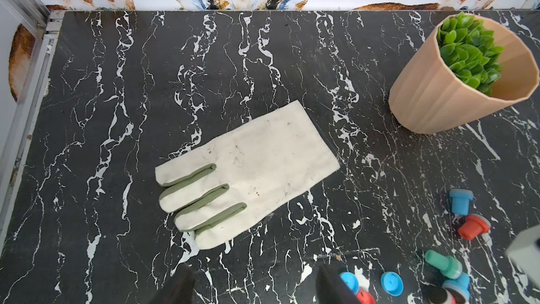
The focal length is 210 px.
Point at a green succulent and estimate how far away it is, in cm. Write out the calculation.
Pixel: (469, 52)
Opposite edges: (443, 23), (499, 77)
Size in the image = √((499 − 443)² + (77 − 23)²) = 78 px
True size ≈ 9.9 cm
Distance from the camera = focal length × true size / size in the image = 210 × 9.9 / 78 = 26.7 cm
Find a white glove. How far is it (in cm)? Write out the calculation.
Pixel: (256, 166)
Opposite edges: (180, 209), (322, 139)
Size in the image = √((322 − 180)² + (209 − 139)²) = 158 px
True size ≈ 23.7 cm
Distance from the camera = focal length × true size / size in the image = 210 × 23.7 / 158 = 31.5 cm
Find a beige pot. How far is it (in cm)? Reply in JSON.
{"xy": [433, 102], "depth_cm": 30.0}
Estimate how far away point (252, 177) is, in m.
0.32
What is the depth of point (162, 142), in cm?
33.4
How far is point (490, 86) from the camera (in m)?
0.30
